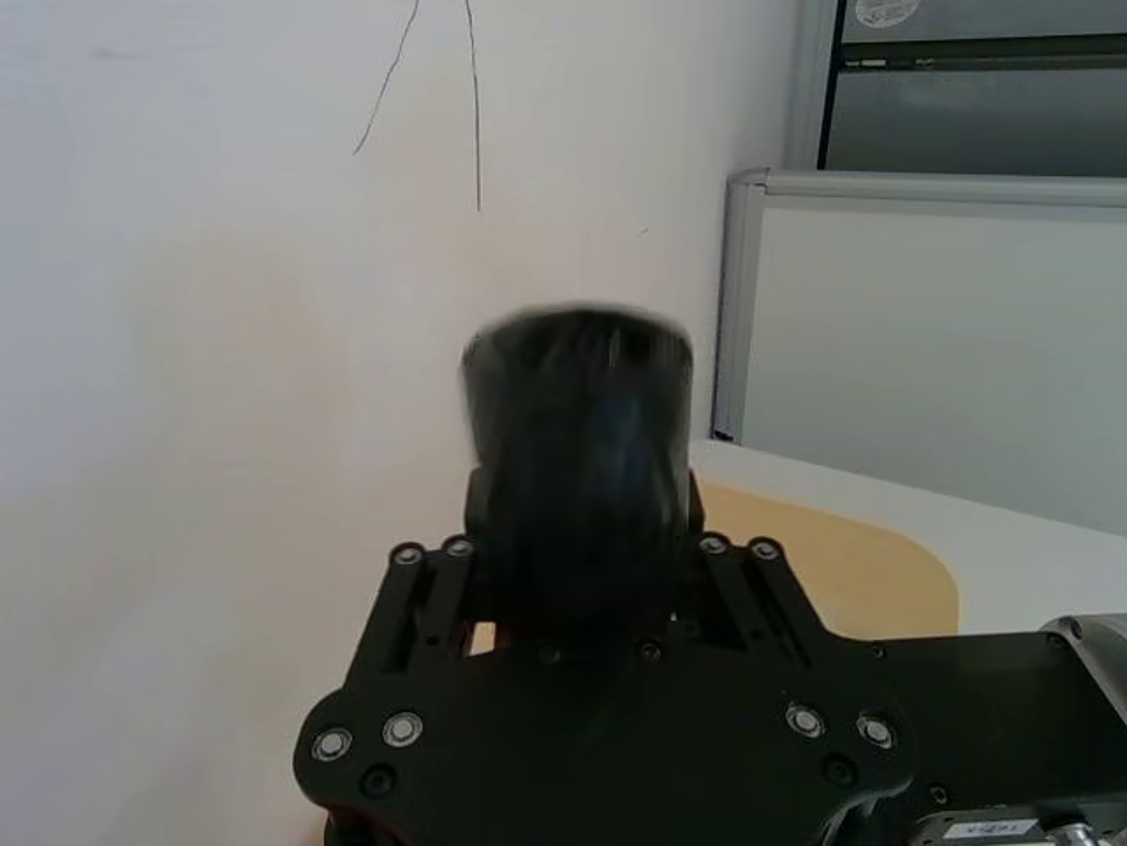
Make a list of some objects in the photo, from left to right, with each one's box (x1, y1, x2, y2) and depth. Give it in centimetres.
beige placemat: [701, 483, 960, 638]; 46.6 cm
white partition panel: [717, 173, 1127, 534]; 67.8 cm

